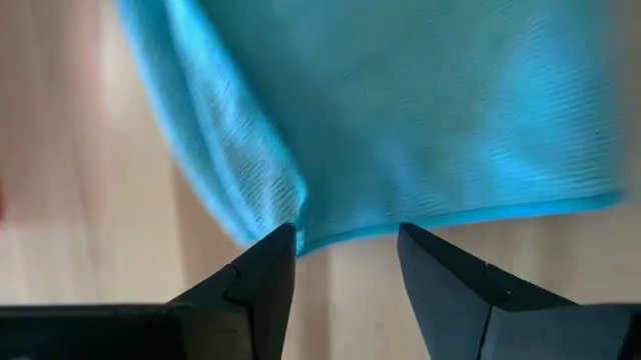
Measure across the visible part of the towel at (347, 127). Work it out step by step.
Real size ≈ 19.1 cm
Opposite edges: (160, 127), (616, 127)
Size in pixels = 616 − 160 = 456 px
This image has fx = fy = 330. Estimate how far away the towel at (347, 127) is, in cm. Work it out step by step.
Depth = focal length × real size / size in pixels = 330 × 19.1 / 456 = 13.8 cm
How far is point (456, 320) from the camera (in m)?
0.070
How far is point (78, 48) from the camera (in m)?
0.178
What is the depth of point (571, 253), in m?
0.123
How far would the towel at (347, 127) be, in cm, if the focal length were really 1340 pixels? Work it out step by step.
Depth = focal length × real size / size in pixels = 1340 × 19.1 / 456 = 56.1 cm
